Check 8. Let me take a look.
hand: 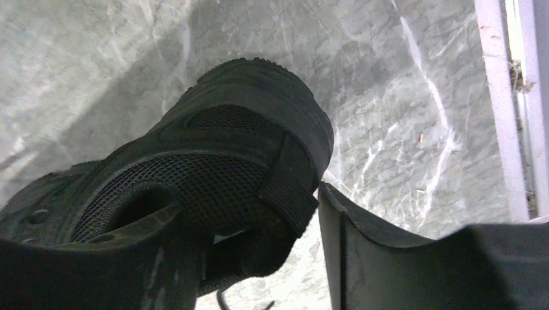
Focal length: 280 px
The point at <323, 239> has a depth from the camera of thirteen centimetres.
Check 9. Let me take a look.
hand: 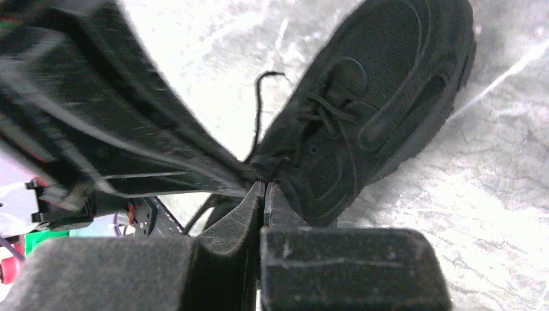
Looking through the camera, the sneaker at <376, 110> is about seventeen centimetres away.
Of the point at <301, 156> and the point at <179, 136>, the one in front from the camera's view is the point at <179, 136>.
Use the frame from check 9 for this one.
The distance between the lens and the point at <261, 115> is thirty-one centimetres.
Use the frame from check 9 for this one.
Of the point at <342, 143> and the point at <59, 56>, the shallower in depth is the point at <59, 56>.
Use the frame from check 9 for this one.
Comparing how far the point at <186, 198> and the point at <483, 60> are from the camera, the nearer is the point at <483, 60>.
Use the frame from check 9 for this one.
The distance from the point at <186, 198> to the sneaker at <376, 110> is thirty-three centimetres.
